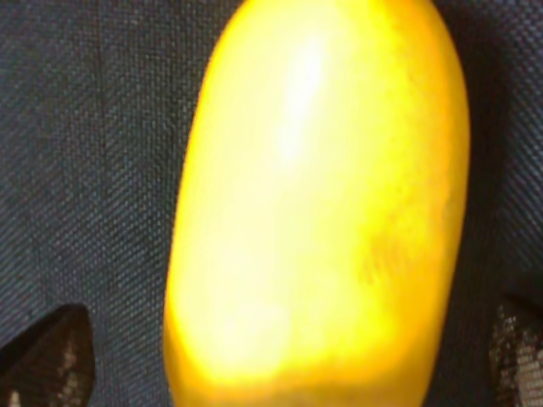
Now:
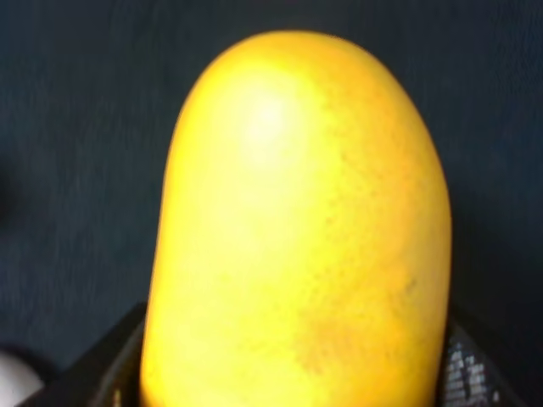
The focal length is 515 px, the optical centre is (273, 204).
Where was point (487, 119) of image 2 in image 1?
out of view
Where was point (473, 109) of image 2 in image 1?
out of view
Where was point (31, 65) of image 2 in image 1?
[17, 286]
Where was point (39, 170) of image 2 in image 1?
out of view
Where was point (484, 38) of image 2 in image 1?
out of view
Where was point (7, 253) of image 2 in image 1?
out of view
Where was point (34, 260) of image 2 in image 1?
out of view
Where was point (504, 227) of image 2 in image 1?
out of view
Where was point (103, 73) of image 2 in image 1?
[132, 272]
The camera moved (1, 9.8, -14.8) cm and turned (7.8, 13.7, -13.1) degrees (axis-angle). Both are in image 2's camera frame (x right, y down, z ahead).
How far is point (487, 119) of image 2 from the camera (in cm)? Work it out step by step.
In image 1: out of view, so can't triangulate
Depth by eye ≈ 29.8 cm
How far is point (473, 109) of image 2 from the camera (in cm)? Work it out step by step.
In image 1: out of view, so can't triangulate
Depth by eye ≈ 29.7 cm
